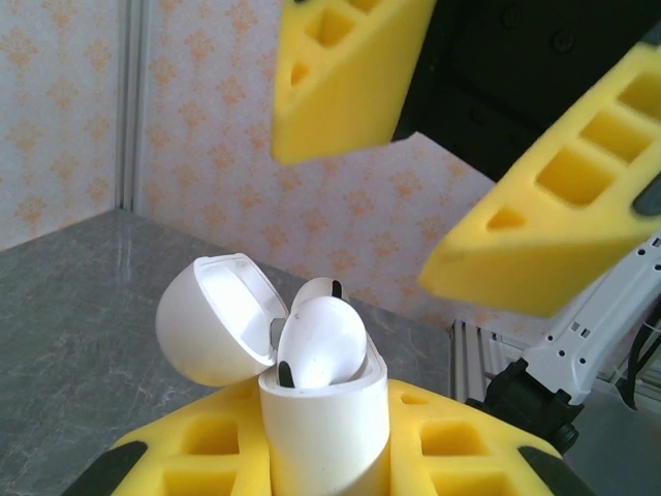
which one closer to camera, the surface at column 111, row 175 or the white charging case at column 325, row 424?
the white charging case at column 325, row 424
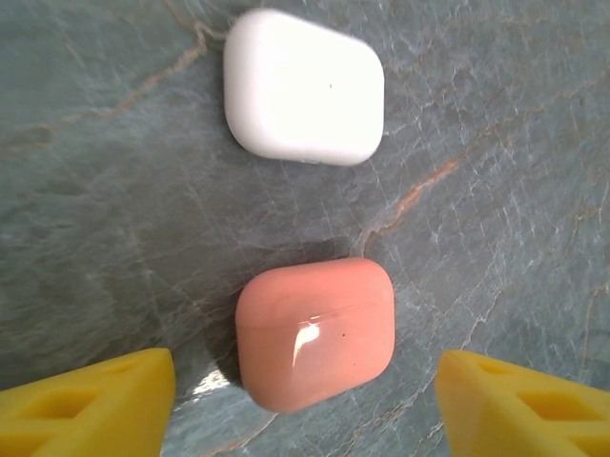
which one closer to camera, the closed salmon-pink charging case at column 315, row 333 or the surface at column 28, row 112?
the surface at column 28, row 112
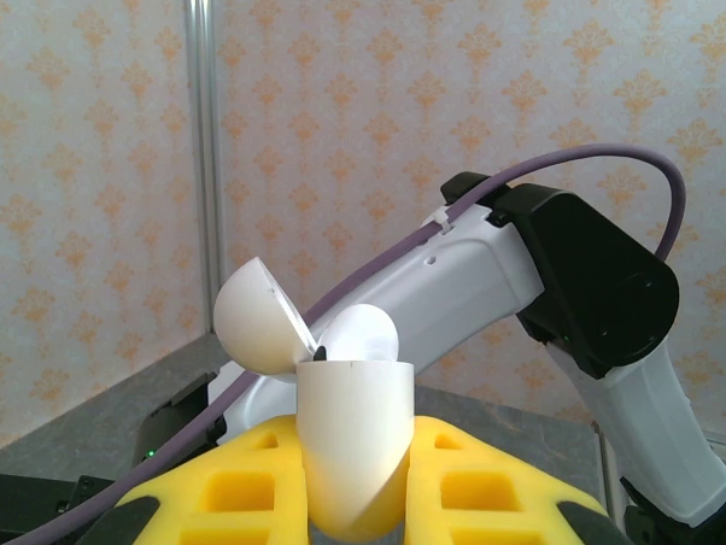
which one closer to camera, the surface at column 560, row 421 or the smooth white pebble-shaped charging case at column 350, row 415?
the smooth white pebble-shaped charging case at column 350, row 415
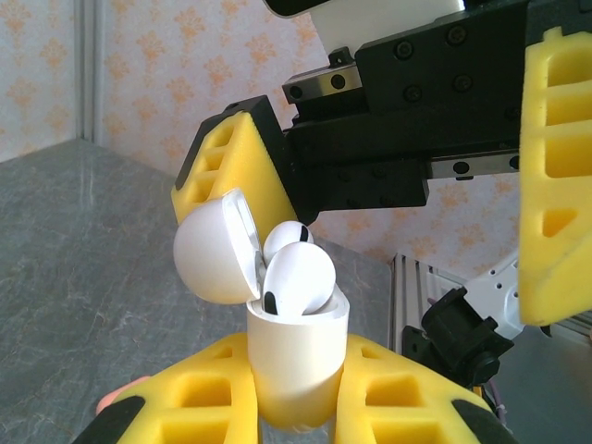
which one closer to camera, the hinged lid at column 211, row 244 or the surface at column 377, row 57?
the hinged lid at column 211, row 244
